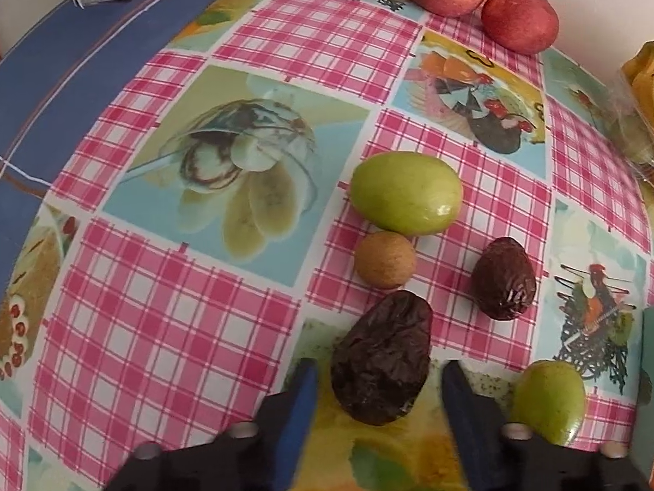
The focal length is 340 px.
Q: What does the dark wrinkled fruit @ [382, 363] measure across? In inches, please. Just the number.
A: 1.4
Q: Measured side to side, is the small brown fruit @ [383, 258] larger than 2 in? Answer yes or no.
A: No.
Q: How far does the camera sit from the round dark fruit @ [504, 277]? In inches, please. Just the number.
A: 5.5
